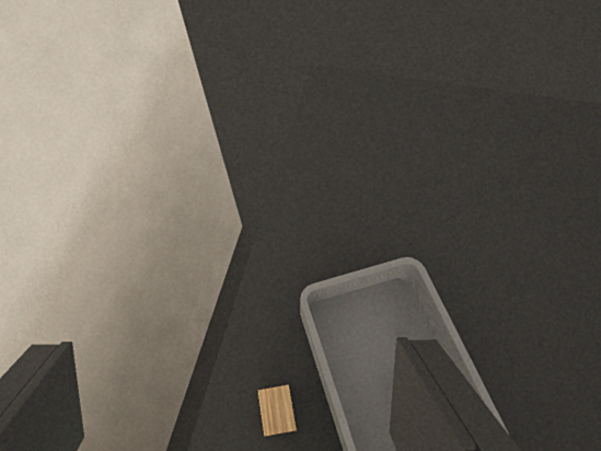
the block in-plane end effector correction (metres; positive means right and down) = [0.021, 0.200]
required lateral move for pixel (367, 366) = right
forward gripper travel left to the block (metres) = 0.222
the tray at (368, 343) forward distance from tips along the gripper's pointing direction (metres) = 0.264
the tray horizontal side vs hand = right
fingertip approach distance pixel (367, 366) (metres) = 0.251
